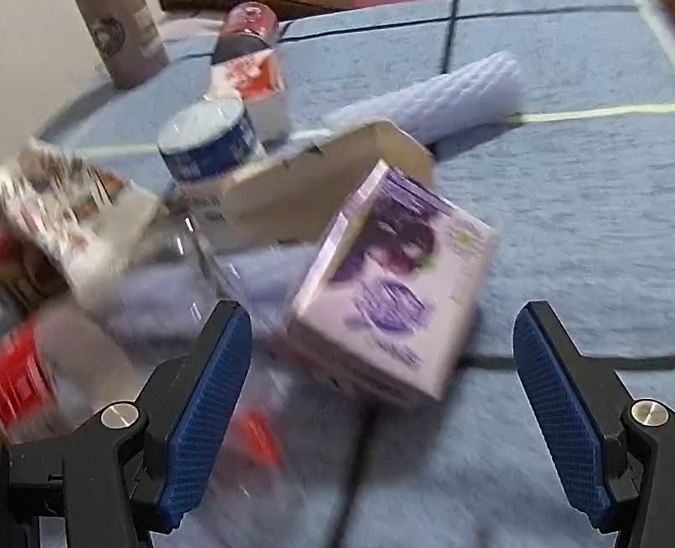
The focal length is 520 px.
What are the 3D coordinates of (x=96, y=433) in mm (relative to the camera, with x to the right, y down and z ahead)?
(-40, 28, 77)

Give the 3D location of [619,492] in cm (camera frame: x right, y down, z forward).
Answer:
(4.1, 3.5, 6.6)

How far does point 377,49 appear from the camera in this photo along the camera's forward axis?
0.368 m

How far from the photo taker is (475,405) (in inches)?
6.65

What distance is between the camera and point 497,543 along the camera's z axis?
0.135 meters

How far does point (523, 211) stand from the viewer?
21.9 cm

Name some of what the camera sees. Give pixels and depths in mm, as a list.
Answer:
- white foam sleeve [439, 100]: 251 mm
- purple carton [390, 289]: 157 mm
- bottle [36, 367]: 151 mm

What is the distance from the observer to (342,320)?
0.148 m

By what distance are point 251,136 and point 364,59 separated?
0.555ft

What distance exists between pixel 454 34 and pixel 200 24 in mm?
422

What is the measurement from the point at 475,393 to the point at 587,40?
0.266 metres

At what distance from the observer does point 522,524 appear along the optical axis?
0.449ft

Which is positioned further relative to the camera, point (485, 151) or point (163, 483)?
point (485, 151)

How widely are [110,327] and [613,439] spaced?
0.676 feet

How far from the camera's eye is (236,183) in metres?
0.235

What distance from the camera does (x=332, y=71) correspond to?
364 mm

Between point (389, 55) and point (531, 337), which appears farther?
point (389, 55)
